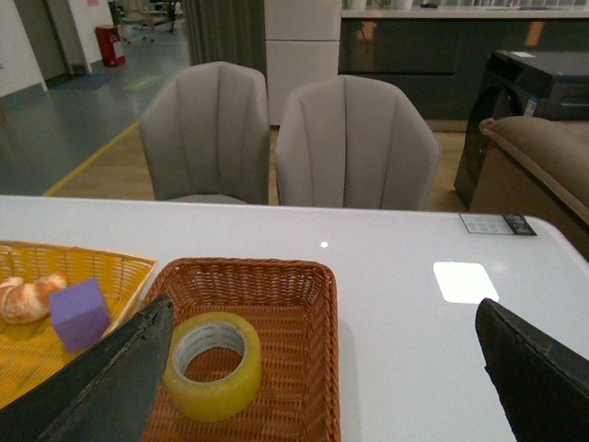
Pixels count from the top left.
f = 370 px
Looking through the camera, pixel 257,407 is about 41.9 centimetres away.
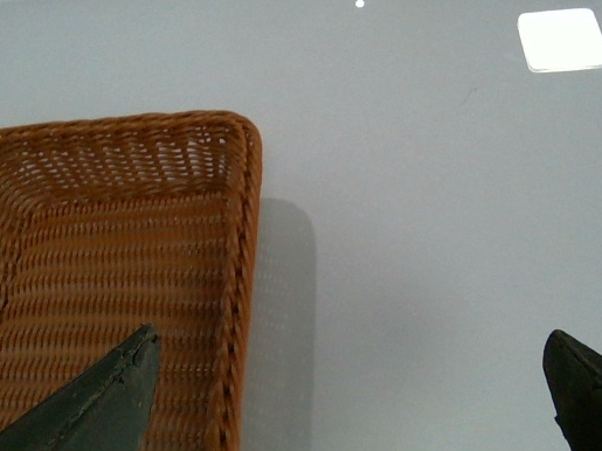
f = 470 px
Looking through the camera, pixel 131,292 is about 35.3 centimetres away.
